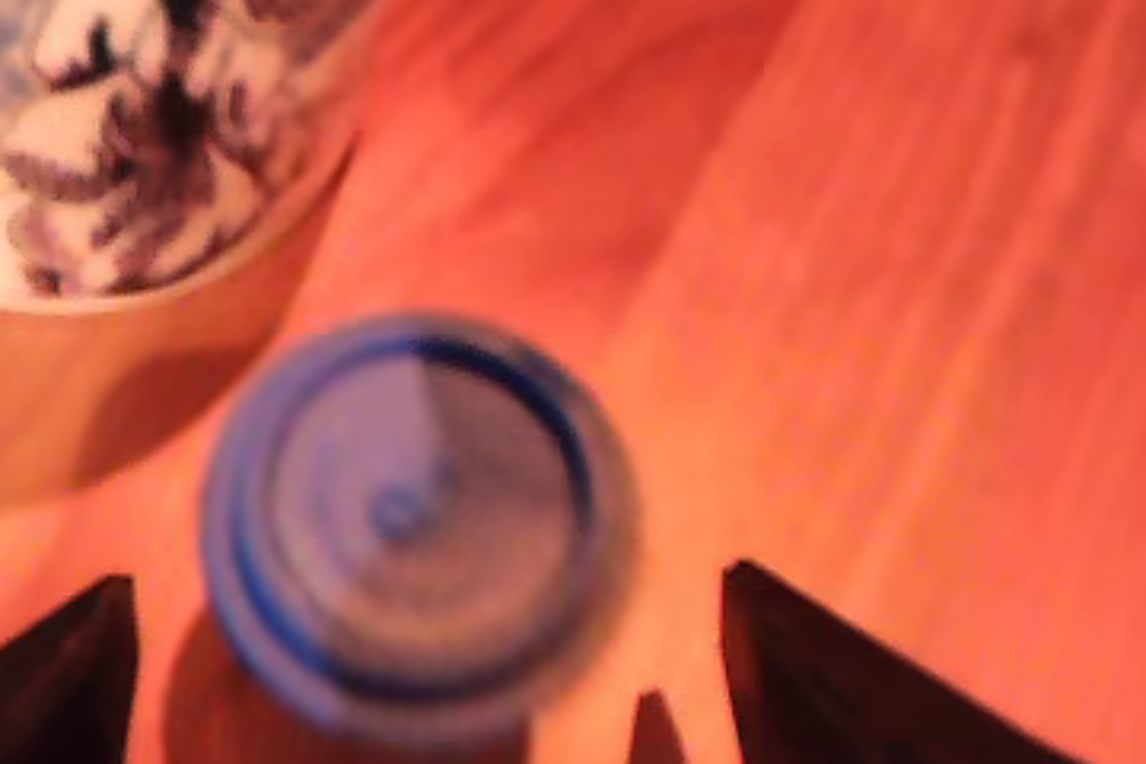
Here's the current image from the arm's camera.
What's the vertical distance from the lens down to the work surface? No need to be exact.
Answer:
about 15 cm
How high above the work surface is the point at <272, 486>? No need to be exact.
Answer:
about 4 cm
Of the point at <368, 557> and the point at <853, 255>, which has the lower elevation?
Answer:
the point at <853, 255>
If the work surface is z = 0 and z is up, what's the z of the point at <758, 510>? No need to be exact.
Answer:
about 0 cm
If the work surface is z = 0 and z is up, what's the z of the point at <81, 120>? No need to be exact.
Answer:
about 5 cm
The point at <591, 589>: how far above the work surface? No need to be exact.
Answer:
about 4 cm
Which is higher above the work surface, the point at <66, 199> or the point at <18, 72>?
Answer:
the point at <18, 72>
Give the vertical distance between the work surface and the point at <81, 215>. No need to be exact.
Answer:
about 3 cm
